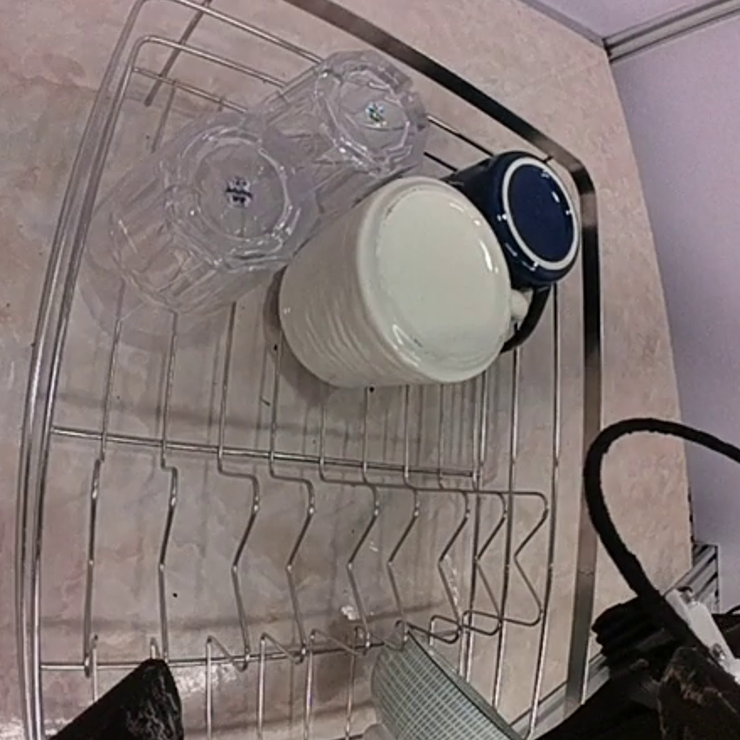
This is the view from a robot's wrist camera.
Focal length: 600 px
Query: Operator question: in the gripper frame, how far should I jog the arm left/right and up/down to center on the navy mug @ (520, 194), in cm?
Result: Aligning the claw with the navy mug @ (520, 194) in the gripper's frame takes 6.2 centimeters right and 4.9 centimeters up.
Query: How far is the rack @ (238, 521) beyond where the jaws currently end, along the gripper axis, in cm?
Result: Along the gripper's pointing direction, the rack @ (238, 521) lies ahead of the fingertips by 19.1 centimeters.
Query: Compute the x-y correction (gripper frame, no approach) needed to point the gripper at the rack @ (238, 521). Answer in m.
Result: Aligning the claw with the rack @ (238, 521) in gripper coordinates takes 0.095 meters left and 0.112 meters down.
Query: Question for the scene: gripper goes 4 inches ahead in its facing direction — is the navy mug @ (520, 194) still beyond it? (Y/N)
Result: Y
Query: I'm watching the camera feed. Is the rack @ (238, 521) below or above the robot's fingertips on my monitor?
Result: In the picture, the rack @ (238, 521) is above the robot's fingertips.
